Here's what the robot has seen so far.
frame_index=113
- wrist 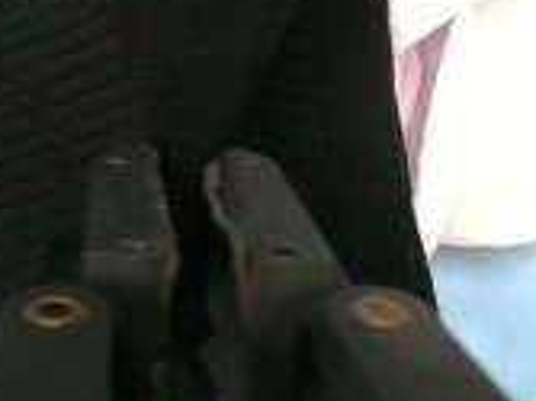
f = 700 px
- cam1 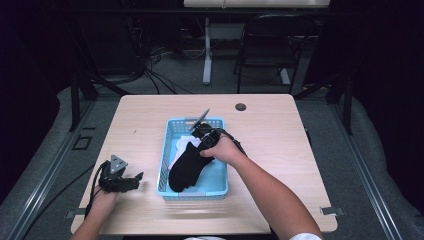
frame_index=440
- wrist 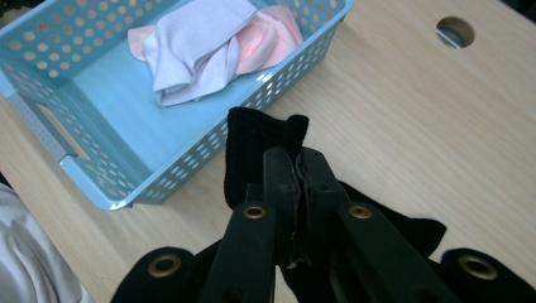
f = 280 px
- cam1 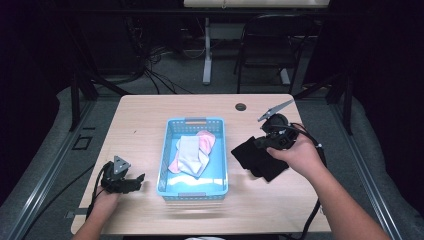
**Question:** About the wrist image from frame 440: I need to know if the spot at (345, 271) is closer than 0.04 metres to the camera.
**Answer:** no

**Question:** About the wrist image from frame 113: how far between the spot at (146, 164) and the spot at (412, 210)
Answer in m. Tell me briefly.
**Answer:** Estimated: 0.040 metres.

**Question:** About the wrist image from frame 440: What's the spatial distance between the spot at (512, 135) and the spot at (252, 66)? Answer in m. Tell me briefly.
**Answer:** Just about 0.312 metres.

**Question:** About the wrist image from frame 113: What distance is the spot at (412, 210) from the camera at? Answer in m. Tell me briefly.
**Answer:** 0.109 metres or so.

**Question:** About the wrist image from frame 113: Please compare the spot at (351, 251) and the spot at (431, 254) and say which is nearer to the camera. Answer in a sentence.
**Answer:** That's the spot at (351, 251).

